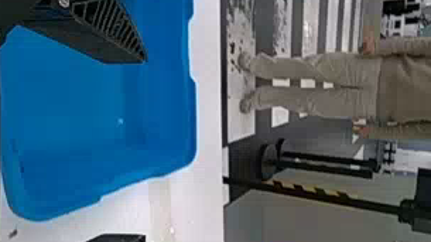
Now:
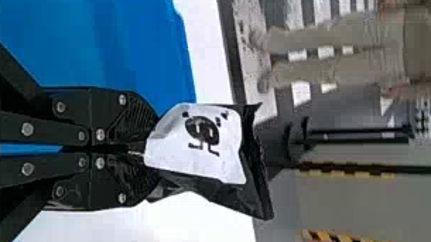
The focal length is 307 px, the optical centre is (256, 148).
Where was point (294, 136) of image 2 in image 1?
[268, 155]
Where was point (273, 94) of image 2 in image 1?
[253, 114]
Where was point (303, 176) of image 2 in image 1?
[271, 196]
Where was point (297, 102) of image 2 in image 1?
[275, 124]
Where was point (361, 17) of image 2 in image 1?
[343, 58]
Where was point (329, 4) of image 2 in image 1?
[317, 40]
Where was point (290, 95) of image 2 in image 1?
[269, 117]
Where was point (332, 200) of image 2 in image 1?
[296, 222]
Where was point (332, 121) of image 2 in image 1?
[306, 144]
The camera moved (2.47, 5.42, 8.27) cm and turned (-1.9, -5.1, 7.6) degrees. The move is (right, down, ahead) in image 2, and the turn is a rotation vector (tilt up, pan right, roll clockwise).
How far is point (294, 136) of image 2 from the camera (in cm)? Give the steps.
Match in image 1: (268, 155)
Lens distortion: small
Corrected for the turn = (268, 155) rotated by (1.9, 5.1, -7.6) degrees = (296, 141)
Parallax in y = 141 - 136 = 5 px, too small to triangulate
Depth by eye: about 254.9 cm
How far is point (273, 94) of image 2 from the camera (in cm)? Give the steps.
Match in image 1: (253, 114)
Lens distortion: small
Corrected for the turn = (253, 114) rotated by (1.9, 5.1, -7.6) degrees = (275, 102)
Parallax in y = 102 - 94 = 8 px, too small to triangulate
Depth by eye: about 229.0 cm
